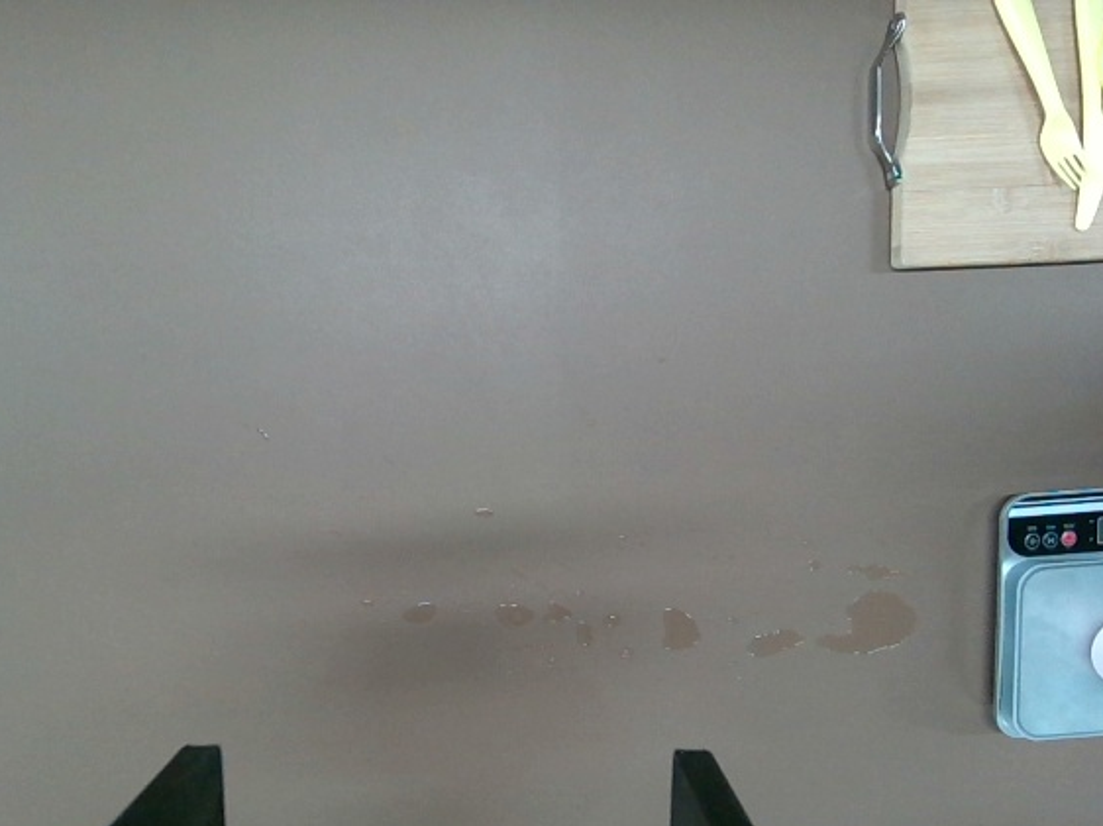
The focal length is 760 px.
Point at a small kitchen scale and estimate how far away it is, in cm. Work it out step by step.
Pixel: (1056, 652)
Edge pixels: (1057, 491), (1057, 738)
Size in the image = 738 - 491 = 247 px
Actual size ≈ 19.7 cm
Depth = focal length * actual size / size in the image = 760 * 19.7 / 247 = 60.6 cm
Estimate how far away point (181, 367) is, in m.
0.57
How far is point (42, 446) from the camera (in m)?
0.58
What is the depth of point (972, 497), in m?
0.60
